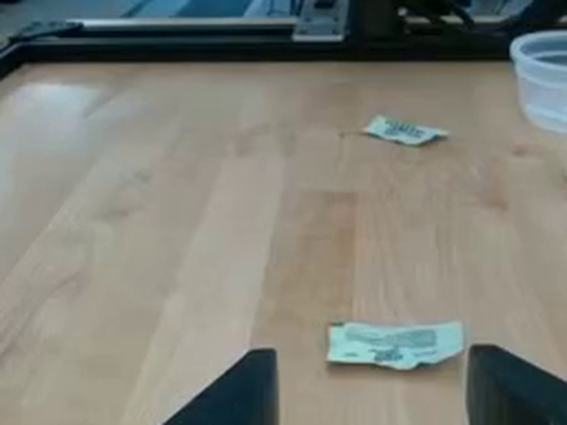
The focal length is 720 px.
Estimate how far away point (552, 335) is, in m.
0.330
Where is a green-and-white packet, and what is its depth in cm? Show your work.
Location: (393, 346)
Endpoints: (328, 347), (461, 344)
Span in the image = sqrt((461 - 328)^2 + (347 - 344)^2) = 133 px
Physical span: about 6.0 cm
Depth = focal length * physical span / span in the image = 720 * 6.0 / 133 = 32.5 cm
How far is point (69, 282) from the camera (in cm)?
38.0
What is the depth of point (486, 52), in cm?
69.6
